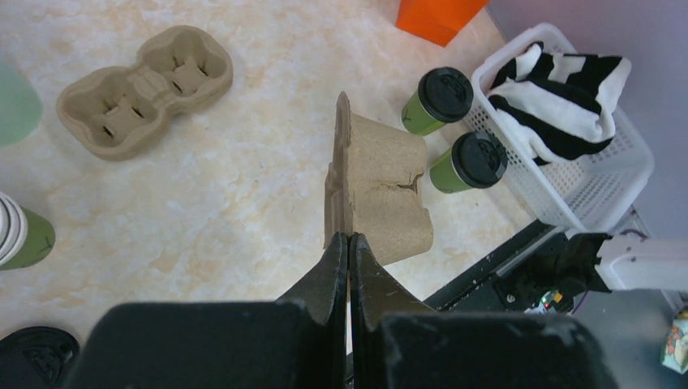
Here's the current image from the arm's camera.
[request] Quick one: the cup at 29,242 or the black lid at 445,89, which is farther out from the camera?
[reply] My answer is the black lid.
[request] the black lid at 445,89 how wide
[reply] 86 millimeters
